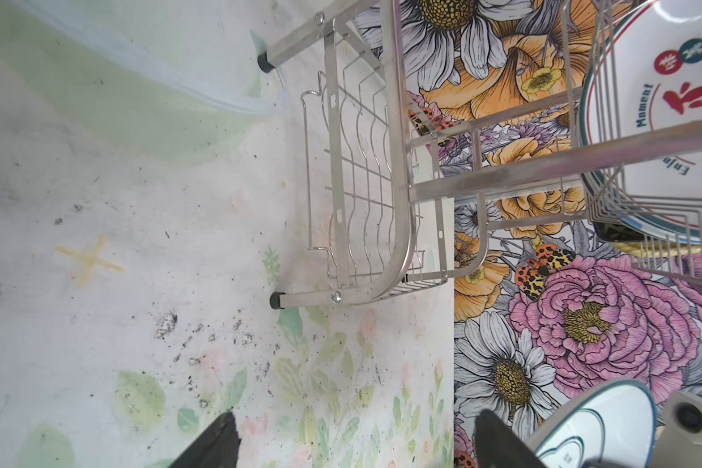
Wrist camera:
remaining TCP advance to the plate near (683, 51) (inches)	8.8
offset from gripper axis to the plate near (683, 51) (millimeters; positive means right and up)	[260, 119]
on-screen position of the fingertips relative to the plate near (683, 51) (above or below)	below
